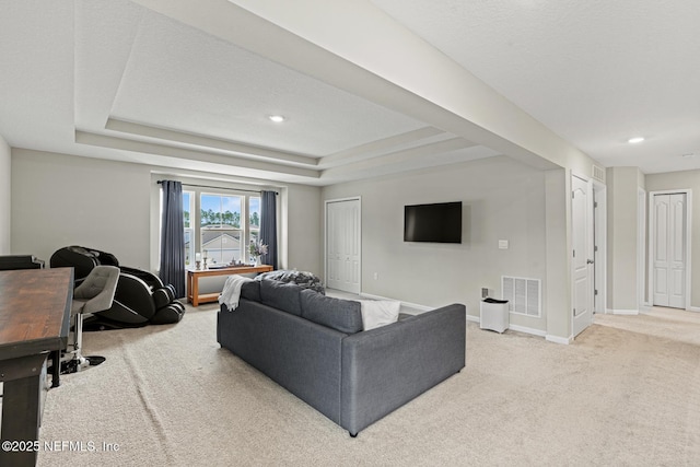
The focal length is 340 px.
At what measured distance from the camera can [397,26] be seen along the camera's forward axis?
1.84m

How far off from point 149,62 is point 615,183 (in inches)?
255

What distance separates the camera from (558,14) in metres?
1.76

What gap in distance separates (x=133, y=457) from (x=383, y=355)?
1.58 meters

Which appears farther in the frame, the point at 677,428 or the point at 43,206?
the point at 43,206

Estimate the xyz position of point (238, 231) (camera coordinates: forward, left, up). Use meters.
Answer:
(6.86, 2.25, 0.04)

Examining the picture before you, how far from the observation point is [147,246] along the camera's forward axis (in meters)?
5.34

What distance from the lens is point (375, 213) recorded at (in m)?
6.45

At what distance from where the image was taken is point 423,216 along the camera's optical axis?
5457mm

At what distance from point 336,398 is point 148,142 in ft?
13.4

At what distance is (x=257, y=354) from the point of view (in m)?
3.05

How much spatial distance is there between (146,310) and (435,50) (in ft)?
14.9

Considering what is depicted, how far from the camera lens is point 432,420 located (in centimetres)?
234

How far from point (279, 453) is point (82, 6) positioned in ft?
8.88

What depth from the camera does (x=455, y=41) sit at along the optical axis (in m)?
2.01

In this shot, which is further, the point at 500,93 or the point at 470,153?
the point at 470,153

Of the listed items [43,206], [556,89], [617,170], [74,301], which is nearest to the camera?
[556,89]

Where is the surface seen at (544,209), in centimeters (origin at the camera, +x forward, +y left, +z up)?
(429, -246, 31)

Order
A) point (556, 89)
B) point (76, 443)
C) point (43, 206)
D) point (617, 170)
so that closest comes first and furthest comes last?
point (76, 443) → point (556, 89) → point (43, 206) → point (617, 170)

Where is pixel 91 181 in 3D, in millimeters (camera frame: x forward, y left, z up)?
(4855, 3710, 753)

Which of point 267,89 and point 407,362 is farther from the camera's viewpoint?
point 267,89

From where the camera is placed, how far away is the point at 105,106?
3170 millimetres

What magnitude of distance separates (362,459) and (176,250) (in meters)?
5.02
